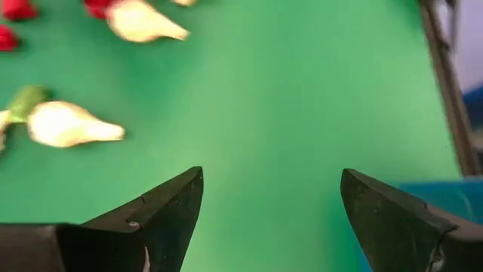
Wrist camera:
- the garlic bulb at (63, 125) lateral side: left
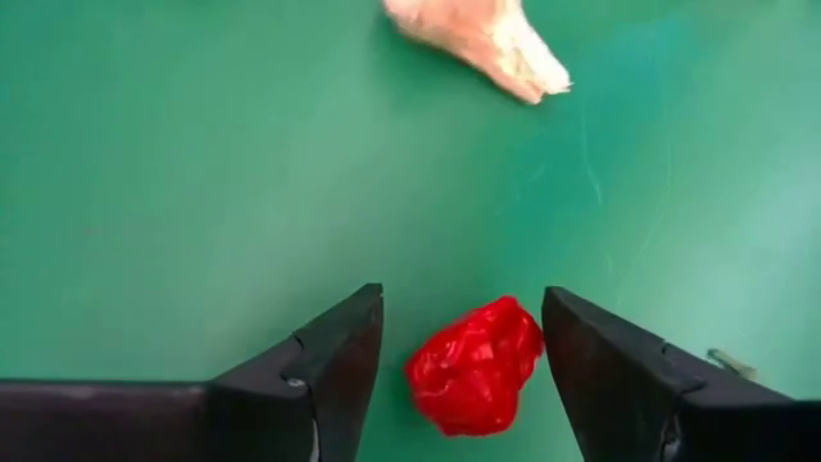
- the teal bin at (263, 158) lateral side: left
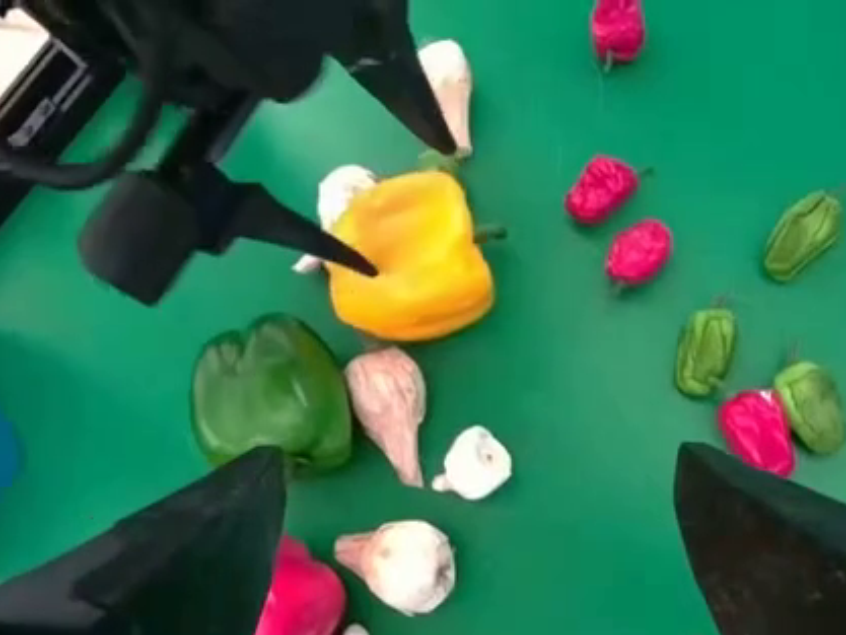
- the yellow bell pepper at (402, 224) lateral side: left
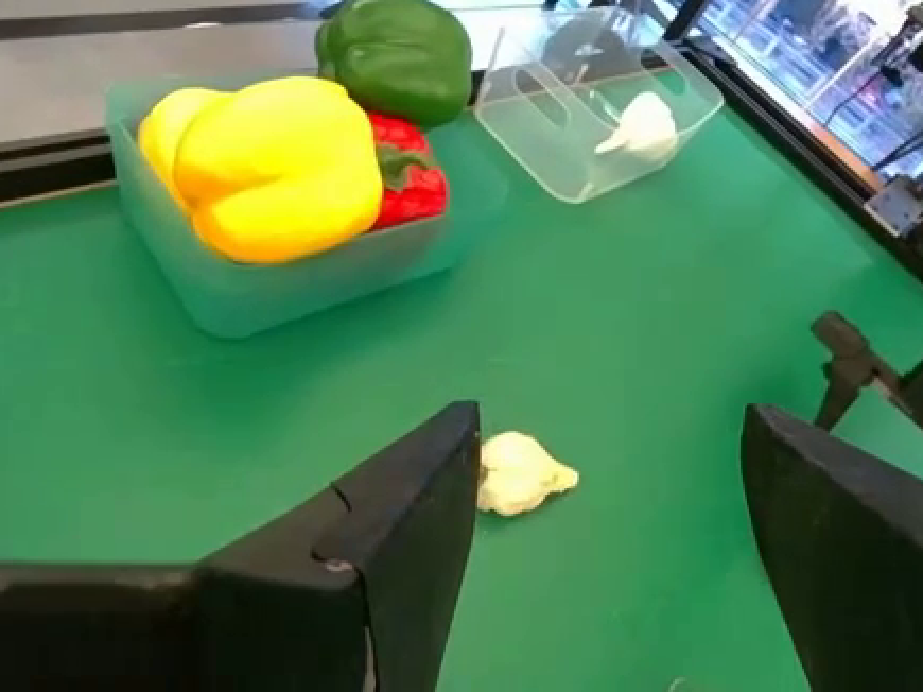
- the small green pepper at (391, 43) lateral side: left
